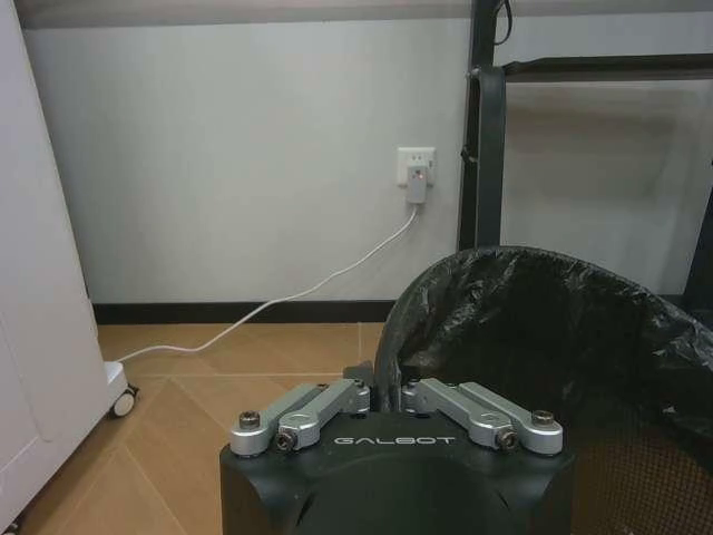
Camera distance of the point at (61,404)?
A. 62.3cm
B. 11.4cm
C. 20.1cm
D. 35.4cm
A.
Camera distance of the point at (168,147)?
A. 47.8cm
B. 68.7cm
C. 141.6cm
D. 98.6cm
D.
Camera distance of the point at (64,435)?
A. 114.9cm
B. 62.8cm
B.
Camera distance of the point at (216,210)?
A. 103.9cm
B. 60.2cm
A.
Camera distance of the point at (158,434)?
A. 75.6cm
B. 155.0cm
A.
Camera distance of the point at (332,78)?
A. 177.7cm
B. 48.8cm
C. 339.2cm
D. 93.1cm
D.
